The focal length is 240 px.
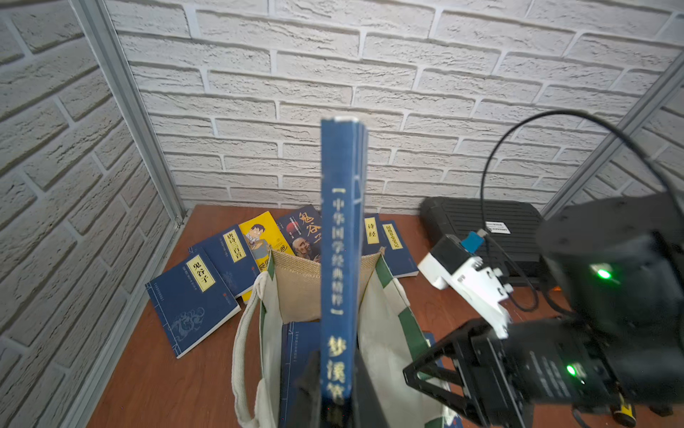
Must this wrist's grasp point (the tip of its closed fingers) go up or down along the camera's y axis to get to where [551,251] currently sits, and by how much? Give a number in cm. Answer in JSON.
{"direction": "up", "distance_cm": 3.0}

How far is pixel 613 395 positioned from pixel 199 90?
69.9 cm

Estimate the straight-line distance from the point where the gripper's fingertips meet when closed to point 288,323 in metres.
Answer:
0.408

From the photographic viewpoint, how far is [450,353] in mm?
221

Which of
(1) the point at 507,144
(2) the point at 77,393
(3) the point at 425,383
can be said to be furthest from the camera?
(1) the point at 507,144

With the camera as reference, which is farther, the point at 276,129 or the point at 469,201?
the point at 469,201

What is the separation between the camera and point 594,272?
14.2 centimetres

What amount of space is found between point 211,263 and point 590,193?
1056 mm

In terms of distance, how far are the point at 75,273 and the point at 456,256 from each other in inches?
22.88

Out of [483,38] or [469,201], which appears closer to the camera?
[483,38]

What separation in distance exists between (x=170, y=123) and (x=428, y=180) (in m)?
0.681

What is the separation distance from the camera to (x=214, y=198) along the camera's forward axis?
0.710 metres

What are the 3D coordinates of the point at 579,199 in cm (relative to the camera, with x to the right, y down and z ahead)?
(73.8, -5.6, 72.9)

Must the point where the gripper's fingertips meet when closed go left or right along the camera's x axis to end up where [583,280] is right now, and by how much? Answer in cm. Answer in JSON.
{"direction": "right", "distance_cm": 15.3}

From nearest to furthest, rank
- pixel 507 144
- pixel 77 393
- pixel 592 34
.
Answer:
pixel 77 393 < pixel 592 34 < pixel 507 144

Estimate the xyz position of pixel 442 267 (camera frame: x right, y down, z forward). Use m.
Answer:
(0.105, 0.045, 0.239)

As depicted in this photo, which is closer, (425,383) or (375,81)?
(425,383)

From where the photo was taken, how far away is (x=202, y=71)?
1.602 ft

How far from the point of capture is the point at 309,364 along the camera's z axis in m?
0.083

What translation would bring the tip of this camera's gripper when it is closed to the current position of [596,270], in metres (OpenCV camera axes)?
(0.153, -0.022, 0.046)

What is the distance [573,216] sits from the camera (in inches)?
6.70

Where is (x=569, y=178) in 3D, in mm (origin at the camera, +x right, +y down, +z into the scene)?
(713, -116, 733)

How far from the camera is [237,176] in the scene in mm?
663

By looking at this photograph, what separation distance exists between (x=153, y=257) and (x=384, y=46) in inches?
27.29

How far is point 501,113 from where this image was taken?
586 mm

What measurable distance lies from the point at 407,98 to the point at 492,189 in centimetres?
41.7

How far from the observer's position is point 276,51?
1.549 feet
